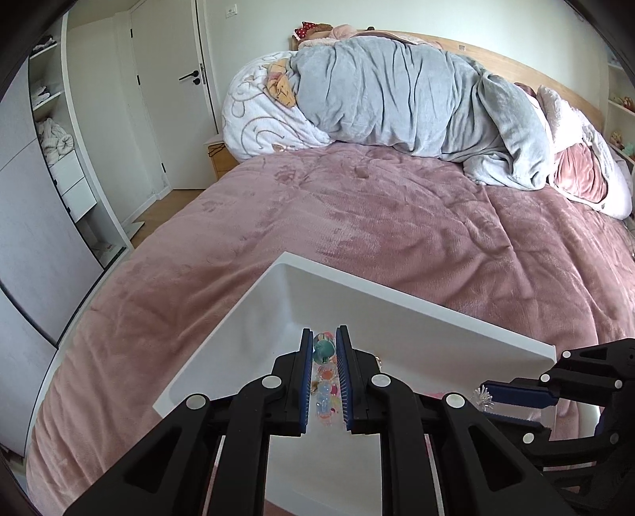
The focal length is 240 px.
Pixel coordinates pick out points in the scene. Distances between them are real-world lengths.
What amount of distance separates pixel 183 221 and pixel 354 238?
0.317 metres

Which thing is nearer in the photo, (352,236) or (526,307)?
(526,307)

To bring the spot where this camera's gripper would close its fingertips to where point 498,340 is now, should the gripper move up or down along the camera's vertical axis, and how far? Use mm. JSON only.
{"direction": "down", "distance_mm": 20}

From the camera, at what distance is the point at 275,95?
54.1 cm

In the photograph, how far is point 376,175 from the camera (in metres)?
0.565

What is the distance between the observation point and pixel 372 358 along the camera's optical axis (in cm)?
9.3

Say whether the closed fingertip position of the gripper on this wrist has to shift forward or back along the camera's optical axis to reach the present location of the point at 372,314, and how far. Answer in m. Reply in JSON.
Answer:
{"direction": "forward", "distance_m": 0.080}

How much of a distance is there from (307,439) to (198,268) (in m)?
0.275

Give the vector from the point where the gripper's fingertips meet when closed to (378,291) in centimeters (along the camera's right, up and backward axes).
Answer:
(4.8, 2.1, -6.7)

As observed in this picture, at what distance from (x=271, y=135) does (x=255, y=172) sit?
0.572 feet

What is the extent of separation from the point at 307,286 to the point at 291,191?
1.104 feet

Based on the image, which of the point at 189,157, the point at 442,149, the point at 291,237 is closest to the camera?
the point at 291,237

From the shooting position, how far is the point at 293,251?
373mm

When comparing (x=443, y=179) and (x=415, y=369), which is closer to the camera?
(x=415, y=369)

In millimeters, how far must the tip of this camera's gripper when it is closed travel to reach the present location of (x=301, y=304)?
127

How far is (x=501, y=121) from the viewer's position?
416 millimetres

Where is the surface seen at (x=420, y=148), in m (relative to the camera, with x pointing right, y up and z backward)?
(0.315, 0.397, -0.650)

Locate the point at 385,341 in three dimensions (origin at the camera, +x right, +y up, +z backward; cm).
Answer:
(6.4, -6.6, -22.9)

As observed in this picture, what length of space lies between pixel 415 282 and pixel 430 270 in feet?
0.126

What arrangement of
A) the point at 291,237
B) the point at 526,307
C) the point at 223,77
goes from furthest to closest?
the point at 223,77 > the point at 291,237 > the point at 526,307

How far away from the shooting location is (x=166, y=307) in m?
0.279

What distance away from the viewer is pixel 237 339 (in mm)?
198

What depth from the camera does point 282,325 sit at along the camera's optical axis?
27.3 centimetres

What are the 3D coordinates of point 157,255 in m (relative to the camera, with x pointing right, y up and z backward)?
(-0.269, 0.032, -0.337)

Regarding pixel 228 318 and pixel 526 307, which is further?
pixel 526 307

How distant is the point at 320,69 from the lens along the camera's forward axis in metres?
0.526

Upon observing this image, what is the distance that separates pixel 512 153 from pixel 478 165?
117mm
